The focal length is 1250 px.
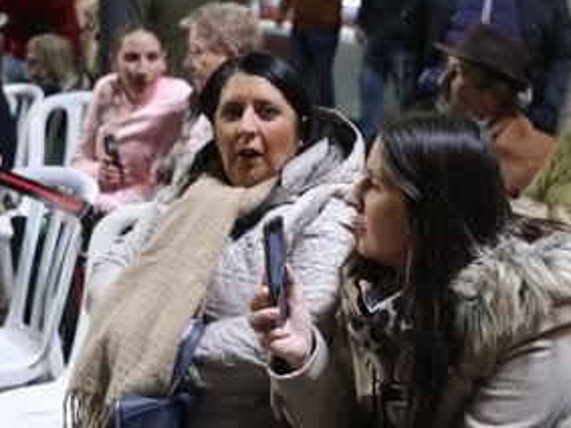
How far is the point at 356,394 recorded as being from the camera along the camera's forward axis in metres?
1.83

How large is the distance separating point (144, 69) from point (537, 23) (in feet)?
4.38

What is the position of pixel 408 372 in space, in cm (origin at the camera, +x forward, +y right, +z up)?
(168, 17, -21)

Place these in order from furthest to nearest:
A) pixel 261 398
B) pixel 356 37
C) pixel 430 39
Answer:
pixel 356 37
pixel 430 39
pixel 261 398

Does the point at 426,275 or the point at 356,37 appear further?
the point at 356,37

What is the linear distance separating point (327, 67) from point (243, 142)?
13.1 feet

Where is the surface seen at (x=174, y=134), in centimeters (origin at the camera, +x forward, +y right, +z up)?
(369, -32, 23)

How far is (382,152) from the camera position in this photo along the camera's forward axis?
171cm

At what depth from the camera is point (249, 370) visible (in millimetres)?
1968

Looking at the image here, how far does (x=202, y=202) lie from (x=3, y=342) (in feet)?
3.16

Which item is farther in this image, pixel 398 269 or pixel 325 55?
pixel 325 55

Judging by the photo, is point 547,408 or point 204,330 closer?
point 547,408

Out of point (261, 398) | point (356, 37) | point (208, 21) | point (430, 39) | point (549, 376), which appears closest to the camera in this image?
point (549, 376)

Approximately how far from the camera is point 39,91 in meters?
4.34

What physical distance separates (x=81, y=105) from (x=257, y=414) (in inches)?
94.5

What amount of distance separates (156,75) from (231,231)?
5.46ft

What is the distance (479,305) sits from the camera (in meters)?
1.60

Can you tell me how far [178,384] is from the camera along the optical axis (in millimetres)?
1990

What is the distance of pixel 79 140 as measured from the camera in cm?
400

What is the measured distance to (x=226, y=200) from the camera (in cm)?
218

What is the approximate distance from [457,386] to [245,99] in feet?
2.65

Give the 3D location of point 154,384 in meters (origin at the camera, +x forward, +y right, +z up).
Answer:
(1.98, -0.20, -0.27)

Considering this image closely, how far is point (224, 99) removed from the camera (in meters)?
2.29
